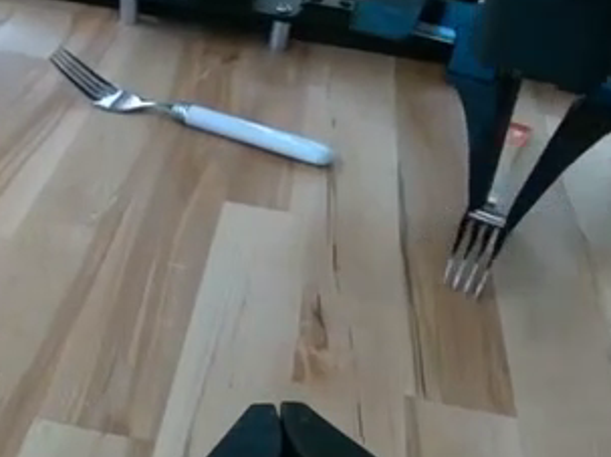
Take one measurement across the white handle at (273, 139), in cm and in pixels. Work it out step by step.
Actual size: about 9.2 cm
Edges: (175, 109), (331, 158)
Size in the image = sqrt((331 - 175)^2 + (158 - 109)^2) = 164 px
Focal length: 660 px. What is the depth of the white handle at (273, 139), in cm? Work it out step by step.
Depth = focal length * actual size / size in the image = 660 * 9.2 / 164 = 37.0 cm
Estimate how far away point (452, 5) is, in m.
0.30
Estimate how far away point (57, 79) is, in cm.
39.1
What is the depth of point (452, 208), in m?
0.34
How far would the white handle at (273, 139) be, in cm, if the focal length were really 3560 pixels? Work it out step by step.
Depth = focal length * actual size / size in the image = 3560 * 9.2 / 164 = 199.7 cm
